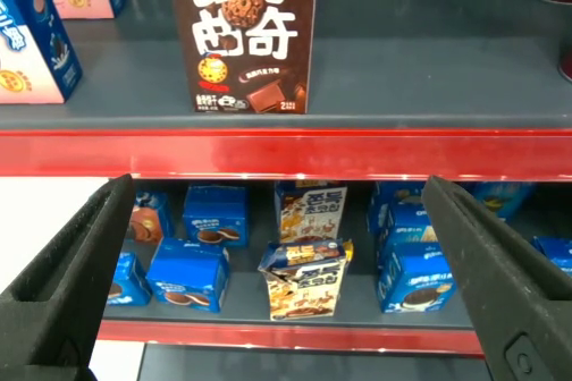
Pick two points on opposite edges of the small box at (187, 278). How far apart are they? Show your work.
True span ≈ 9.6 cm
Edges: (182, 305), (195, 243)
Apparent span = √((195 − 182)² + (305 − 243)²) = 63 px
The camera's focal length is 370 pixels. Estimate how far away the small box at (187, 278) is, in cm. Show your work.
Distance from the camera = focal length × true span ÷ apparent span = 370 × 9.6 ÷ 63 = 56.4 cm
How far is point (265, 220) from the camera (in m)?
0.66
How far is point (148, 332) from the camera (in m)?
0.58
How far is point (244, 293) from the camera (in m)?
0.59
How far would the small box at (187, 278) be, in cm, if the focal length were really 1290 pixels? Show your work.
Distance from the camera = focal length × true span ÷ apparent span = 1290 × 9.6 ÷ 63 = 196.6 cm
